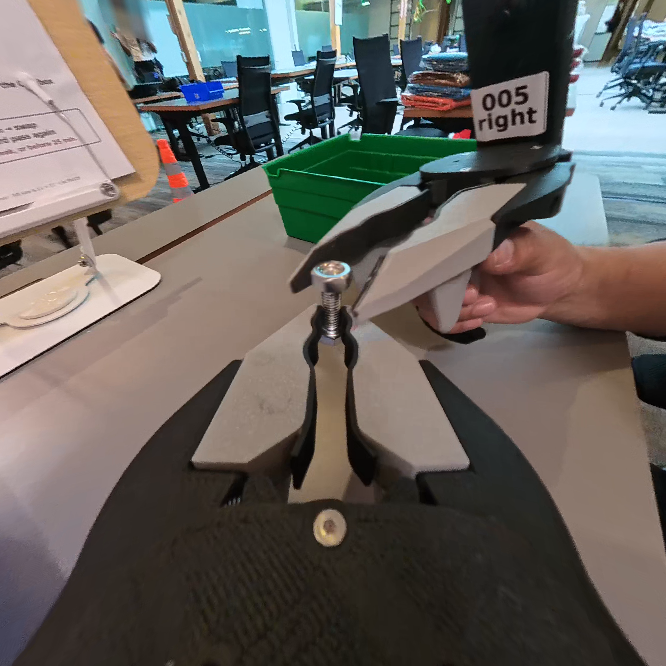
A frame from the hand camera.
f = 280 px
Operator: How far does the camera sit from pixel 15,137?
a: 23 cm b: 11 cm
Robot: a: 23 cm
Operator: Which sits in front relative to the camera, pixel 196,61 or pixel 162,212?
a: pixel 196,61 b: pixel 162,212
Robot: b: pixel 162,212
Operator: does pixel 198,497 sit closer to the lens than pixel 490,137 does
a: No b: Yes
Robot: b: Yes
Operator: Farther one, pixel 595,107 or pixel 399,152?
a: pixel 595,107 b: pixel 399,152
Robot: a: pixel 595,107
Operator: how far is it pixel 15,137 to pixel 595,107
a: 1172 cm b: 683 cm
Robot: b: 683 cm
